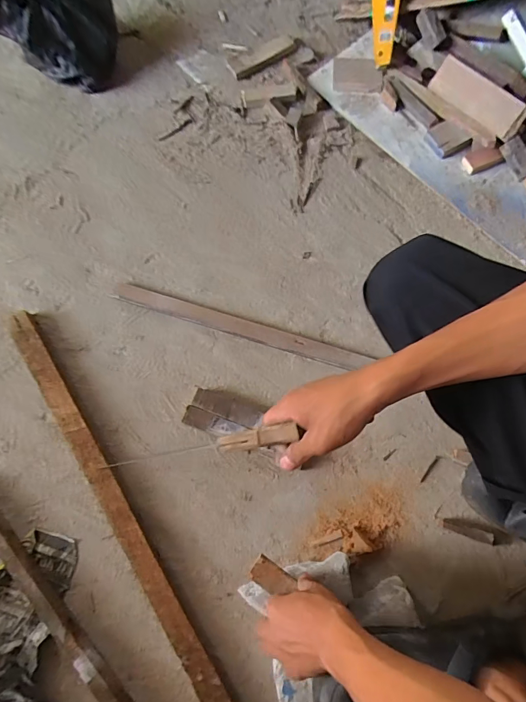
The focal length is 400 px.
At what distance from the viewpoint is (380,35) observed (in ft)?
2.605

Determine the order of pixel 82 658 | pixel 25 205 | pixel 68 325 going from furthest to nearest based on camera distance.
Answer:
pixel 25 205 > pixel 68 325 > pixel 82 658

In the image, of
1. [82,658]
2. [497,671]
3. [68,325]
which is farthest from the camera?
[68,325]

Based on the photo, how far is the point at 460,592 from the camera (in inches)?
21.59

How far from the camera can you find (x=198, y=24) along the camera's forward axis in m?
0.922

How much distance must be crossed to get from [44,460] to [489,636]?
0.689m

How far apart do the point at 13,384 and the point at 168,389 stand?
0.849 feet

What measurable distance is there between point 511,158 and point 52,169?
2.816ft

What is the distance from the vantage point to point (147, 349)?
716mm

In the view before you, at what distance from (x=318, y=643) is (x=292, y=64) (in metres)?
0.986

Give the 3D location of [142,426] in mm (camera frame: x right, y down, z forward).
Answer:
(-195, 128, 677)

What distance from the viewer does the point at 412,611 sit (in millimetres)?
492

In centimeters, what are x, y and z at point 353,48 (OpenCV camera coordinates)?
(18.9, -60.4, 85.5)

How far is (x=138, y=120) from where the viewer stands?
0.851m

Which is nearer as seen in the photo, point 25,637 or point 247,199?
point 25,637

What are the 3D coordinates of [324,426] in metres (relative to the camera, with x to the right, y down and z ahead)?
(0.054, 0.068, 0.343)

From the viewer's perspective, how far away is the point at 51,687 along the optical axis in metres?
0.570

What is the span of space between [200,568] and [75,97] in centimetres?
91.1

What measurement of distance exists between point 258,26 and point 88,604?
111.6 cm

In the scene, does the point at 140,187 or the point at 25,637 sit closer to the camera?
the point at 25,637

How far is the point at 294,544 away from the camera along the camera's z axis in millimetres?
595

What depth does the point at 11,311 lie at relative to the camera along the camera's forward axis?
757mm

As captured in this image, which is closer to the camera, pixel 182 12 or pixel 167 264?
pixel 167 264
